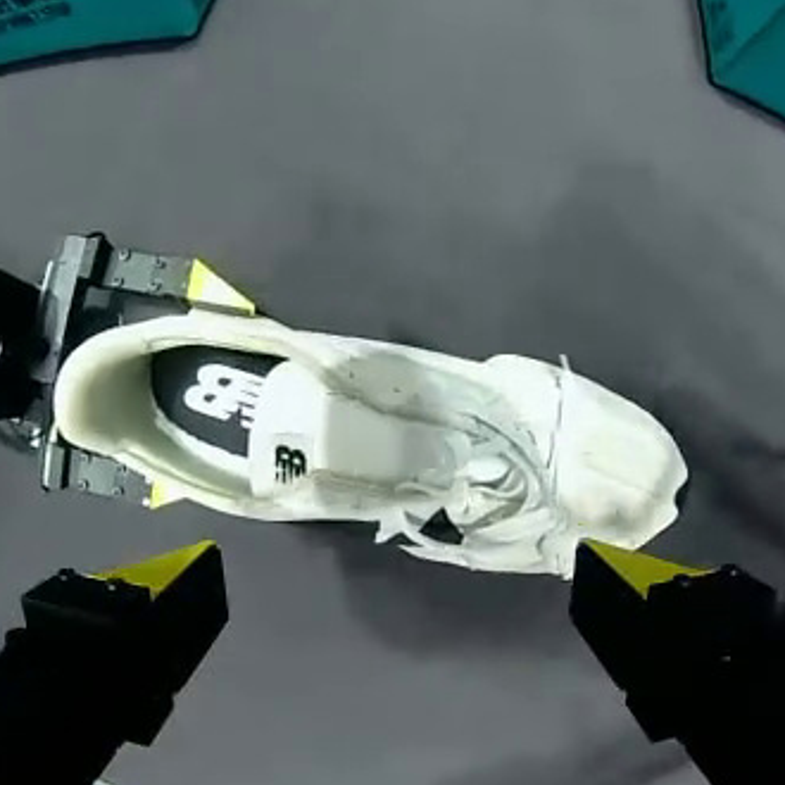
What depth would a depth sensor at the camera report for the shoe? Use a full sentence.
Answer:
From where the picture was taken, the shoe is about 18.3cm away.
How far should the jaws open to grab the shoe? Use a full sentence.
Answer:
From the image, the width of the shoe is estimated at 6.9cm.
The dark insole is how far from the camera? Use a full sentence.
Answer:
Looking through the camera, the dark insole is about 23.1cm away.
